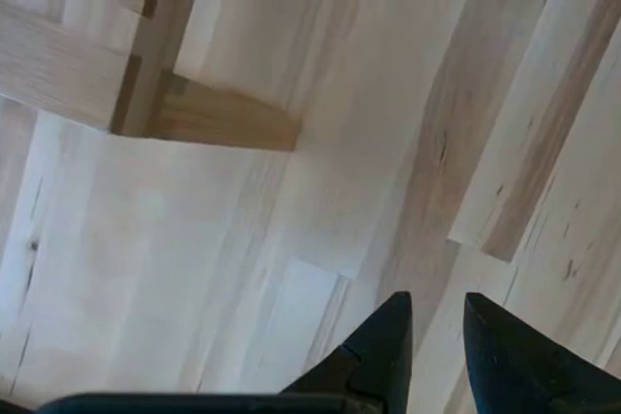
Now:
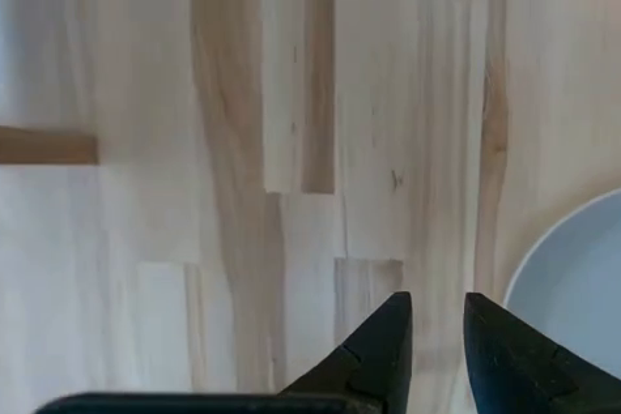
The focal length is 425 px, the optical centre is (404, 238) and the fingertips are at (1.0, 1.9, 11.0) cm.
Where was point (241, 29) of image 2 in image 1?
[491, 79]
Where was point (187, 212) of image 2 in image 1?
[362, 229]
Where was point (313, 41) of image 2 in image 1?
[552, 118]
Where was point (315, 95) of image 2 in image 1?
[533, 168]
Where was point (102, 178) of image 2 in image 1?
[290, 166]
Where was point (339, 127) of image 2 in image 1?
[541, 205]
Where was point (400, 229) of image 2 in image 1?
[556, 314]
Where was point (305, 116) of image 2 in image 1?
[516, 181]
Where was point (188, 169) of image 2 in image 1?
[382, 191]
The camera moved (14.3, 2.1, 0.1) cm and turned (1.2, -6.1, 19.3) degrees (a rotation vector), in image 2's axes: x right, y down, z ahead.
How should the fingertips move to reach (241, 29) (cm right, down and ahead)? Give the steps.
In image 1: (491, 79)
Lens distortion: small
Corrected for the turn = (491, 79) rotated by (-1.2, 6.1, -19.3) degrees = (480, 58)
Parallax in x = 480 - 241 = 239 px
Pixels from centre = 480 - 404 = 76 px
Depth = (focal length × move right - pixels from centre × move ahead) / parallax = (425 × 14.3 - 76 × 0.1) / 239 = (6077.5 - 7.6) / 239 = 6069.9 / 239 = 25.4 cm
Right of the camera ≈ -9.9 cm
Down from the camera ≈ -12.7 cm
From the fingertips = (right, down, depth) - fingertips = (-9.9, -12.7, 25.4) - (1.0, 1.9, 11.0) = (-10.9, -14.6, 14.4) cm
Would the fingertips close on that exact spot? no
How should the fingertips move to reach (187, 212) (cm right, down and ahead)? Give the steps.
In image 1: (362, 229)
Lens distortion: small
Corrected for the turn = (362, 229) rotated by (-1.2, 6.1, -19.3) degrees = (407, 245)
Parallax in x = 407 - 187 = 220 px
Pixels from centre = 407 - 404 = 3 px
Depth = (focal length × move right - pixels from centre × move ahead) / parallax = (425 × 14.3 - 3 × 0.1) / 220 = (6077.5 - 0.3) / 220 = 6077.2 / 220 = 27.6 cm
Right of the camera = (x - centre x) × depth / focal length = (187 - 404) × 27.6 / 425 = -14.1 cm
Down from the camera = (y - centre y) × depth / focal length = (212 - 238) × 27.6 / 425 = -1.7 cm
From the fingertips = (right, down, depth) - fingertips = (-14.1, -1.7, 27.6) - (1.0, 1.9, 11.0) = (-15.1, -3.6, 16.6) cm
Would the fingertips close on that exact spot? no
